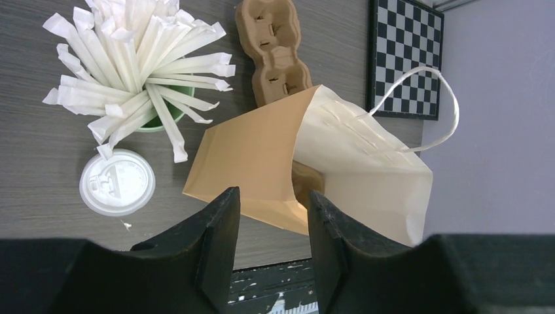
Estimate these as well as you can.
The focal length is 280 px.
[request] the depth at the white lid? No need to be exact.
[reply] 397 mm.
[request] What forward advance puts the fingertips level with the paper bag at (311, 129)? No need to be exact.
[reply] 183 mm.
[request] how far is the brown pulp cup carrier at (266, 19) away from the gripper tips
No need to be exact.
[reply] 442 mm.
[request] Measure the sideways offset of the paper bag from the jaws. No need to be exact.
[reply] Right by 46 mm.
[request] how much to nudge the hand left or right for the white lid
No need to be exact.
[reply] Left by 221 mm.
